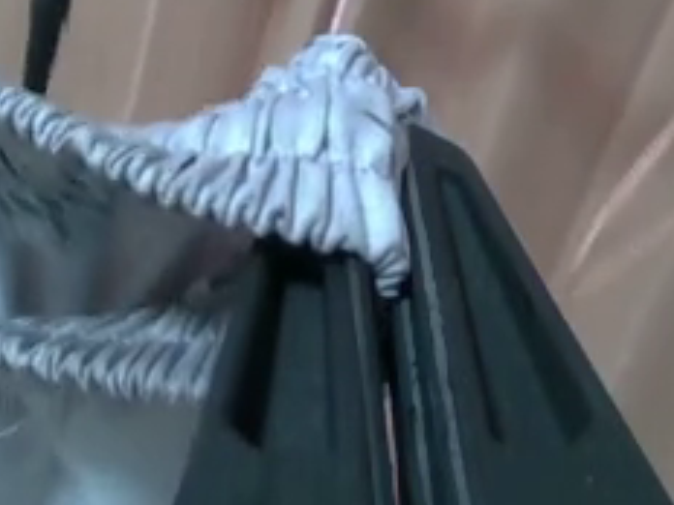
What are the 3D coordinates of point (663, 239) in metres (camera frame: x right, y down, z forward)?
(0.279, -0.012, 0.821)

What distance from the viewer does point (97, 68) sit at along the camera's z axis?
1056 mm

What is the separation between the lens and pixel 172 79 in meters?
0.97

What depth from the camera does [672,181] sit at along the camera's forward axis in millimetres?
804

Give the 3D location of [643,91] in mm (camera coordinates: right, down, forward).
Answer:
(254, -135, 787)

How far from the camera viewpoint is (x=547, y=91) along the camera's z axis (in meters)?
0.80

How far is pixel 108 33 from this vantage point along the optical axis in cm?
102.7

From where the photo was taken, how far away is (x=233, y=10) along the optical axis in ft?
3.02

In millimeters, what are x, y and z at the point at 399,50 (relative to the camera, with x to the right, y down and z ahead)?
(57, -190, 879)

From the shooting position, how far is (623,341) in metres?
0.87

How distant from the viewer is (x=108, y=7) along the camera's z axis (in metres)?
1.02

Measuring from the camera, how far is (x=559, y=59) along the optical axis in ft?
2.58
